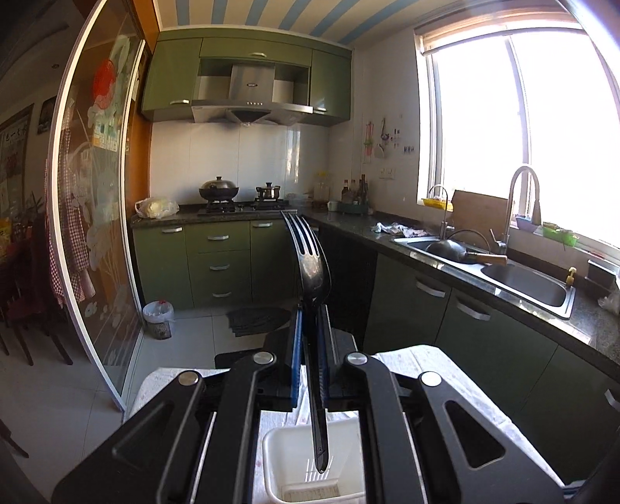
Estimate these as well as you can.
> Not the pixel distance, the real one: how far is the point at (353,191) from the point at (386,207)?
302 millimetres
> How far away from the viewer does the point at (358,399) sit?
Depth: 67 millimetres.
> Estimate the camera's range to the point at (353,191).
The point at (353,191) sits about 1848 millimetres away.
